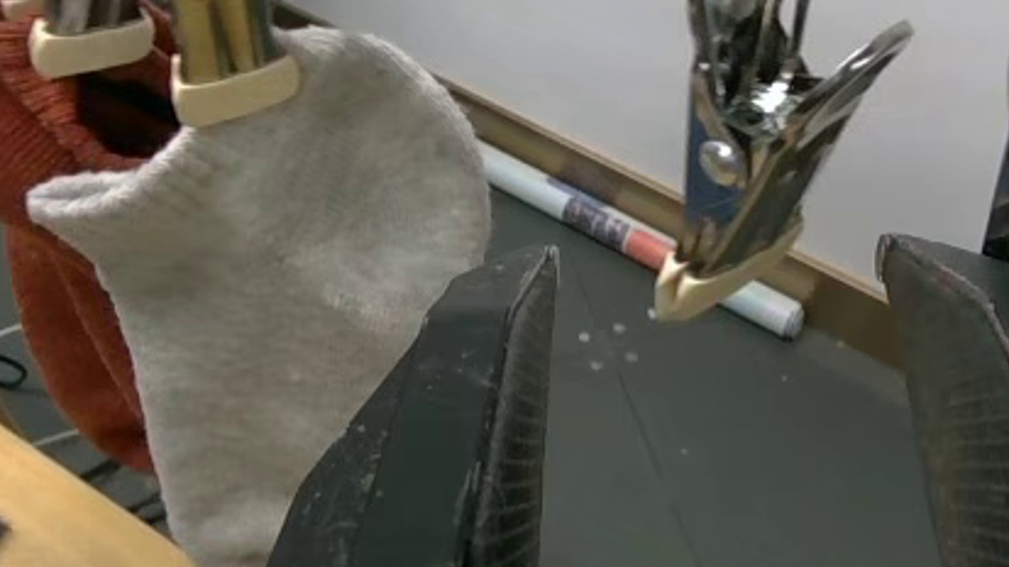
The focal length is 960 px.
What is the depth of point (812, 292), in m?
1.183
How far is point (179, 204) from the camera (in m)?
0.195
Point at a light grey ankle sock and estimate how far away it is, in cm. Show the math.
Location: (277, 252)
Opposite edges: (141, 396), (485, 181)
Span in pixels = sqrt((485 - 141)^2 + (396 - 181)^2) = 406 px
Real span ≈ 9.5 cm
Depth = focal length * real span / span in pixels = 960 * 9.5 / 406 = 22.5 cm
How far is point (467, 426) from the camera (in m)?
0.070
